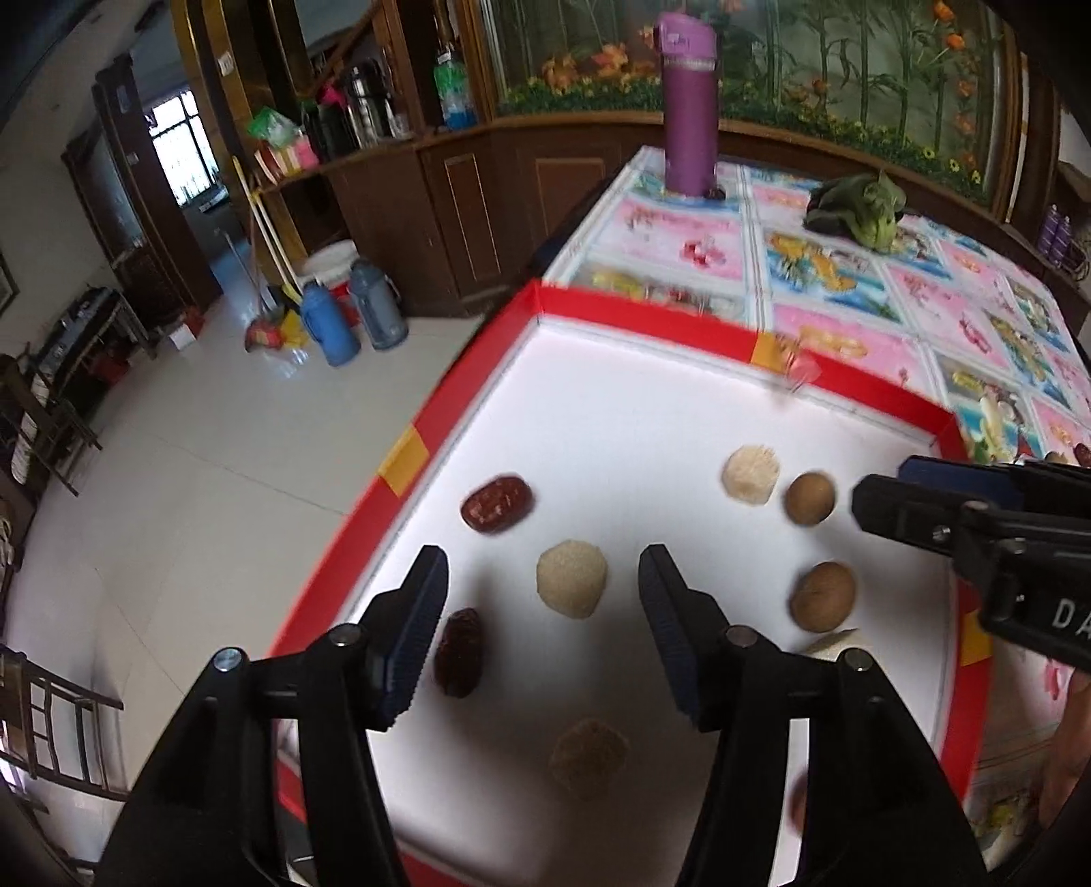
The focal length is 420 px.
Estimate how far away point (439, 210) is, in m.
1.19
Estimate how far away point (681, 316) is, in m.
0.20
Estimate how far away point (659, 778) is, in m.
0.10
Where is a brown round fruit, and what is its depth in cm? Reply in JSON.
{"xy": [824, 598], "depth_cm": 11.0}
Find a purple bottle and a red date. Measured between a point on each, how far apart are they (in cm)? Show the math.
Purple bottle: at (691, 127), depth ~ 32.3 cm
Red date: at (502, 503), depth ~ 15.2 cm
Gap in the image plane ~ 39.7 cm
Depth gap = 32.3 - 15.2 = 17.1 cm
Distance = sqrt(gap in the image plane**2 + depth gap**2) = sqrt(39.7**2 + 17.1**2) = 43.2 cm
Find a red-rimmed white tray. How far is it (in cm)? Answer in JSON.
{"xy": [619, 408], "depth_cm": 19.3}
